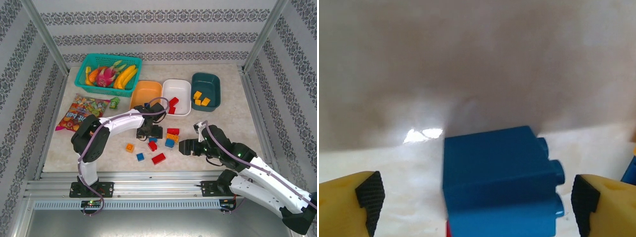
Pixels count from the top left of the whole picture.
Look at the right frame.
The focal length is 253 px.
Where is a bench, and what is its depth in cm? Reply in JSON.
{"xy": [468, 34], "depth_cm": 9.4}
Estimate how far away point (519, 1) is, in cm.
9.2
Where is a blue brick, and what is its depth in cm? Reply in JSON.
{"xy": [499, 183], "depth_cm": 8.2}
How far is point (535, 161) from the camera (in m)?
0.088
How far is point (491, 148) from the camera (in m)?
0.098
